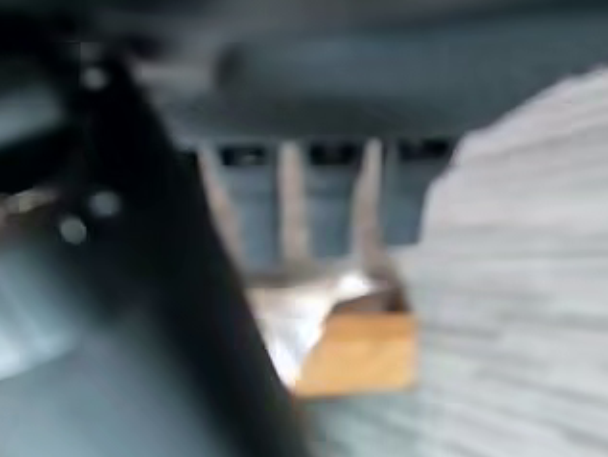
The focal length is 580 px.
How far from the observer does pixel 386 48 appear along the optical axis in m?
0.06

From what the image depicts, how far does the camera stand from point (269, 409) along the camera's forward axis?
6.4cm

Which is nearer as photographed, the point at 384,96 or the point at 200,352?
the point at 200,352

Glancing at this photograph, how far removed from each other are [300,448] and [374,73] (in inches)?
1.81

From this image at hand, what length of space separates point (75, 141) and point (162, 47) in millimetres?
13

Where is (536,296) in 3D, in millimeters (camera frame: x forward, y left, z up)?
(862, -353, -104)

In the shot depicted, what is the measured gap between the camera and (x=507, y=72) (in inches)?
2.76

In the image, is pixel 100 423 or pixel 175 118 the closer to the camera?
pixel 100 423

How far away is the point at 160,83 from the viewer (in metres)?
0.07

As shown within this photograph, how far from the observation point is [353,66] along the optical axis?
6.8cm

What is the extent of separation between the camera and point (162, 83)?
0.07m

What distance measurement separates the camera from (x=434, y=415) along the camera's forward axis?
1.09 metres

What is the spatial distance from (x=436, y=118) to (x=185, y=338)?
5.2cm

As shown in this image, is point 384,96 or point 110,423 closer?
point 110,423

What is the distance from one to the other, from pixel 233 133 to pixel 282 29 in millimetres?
47

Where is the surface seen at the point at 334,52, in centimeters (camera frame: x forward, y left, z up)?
(6.4, -0.3, 1.9)

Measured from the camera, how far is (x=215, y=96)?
81mm

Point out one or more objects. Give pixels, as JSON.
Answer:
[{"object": "wooden bed leg", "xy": [353, 350]}]
